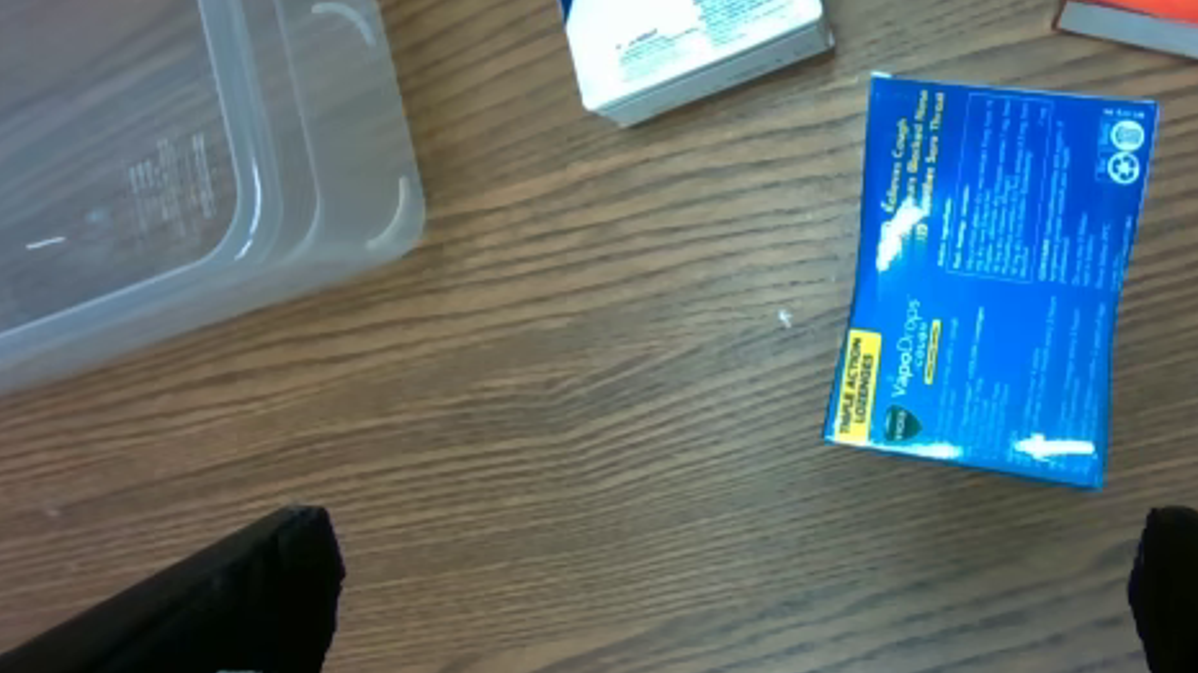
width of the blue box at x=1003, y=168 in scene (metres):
0.072
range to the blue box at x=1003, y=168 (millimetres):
240
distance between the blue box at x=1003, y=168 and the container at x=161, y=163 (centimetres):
32.9
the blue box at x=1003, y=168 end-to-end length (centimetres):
10.7
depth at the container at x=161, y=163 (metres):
0.342
